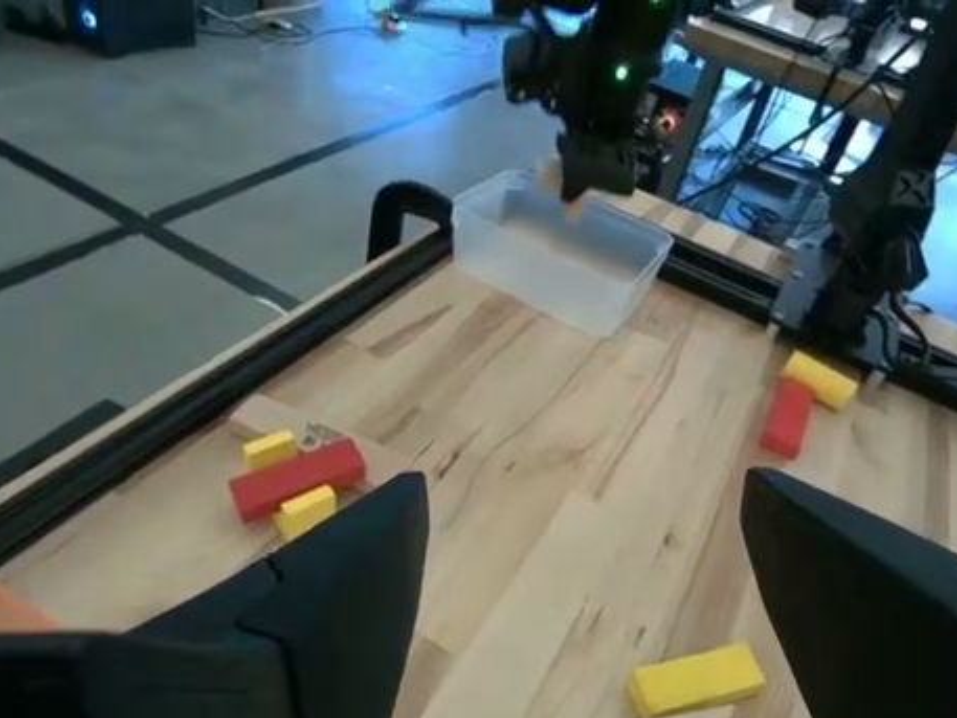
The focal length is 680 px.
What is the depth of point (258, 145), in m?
2.643
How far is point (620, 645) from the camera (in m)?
0.394
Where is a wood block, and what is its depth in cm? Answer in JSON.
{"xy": [313, 501], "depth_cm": 39.0}
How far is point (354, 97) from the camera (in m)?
3.198
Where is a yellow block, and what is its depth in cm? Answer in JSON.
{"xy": [698, 681], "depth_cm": 37.0}
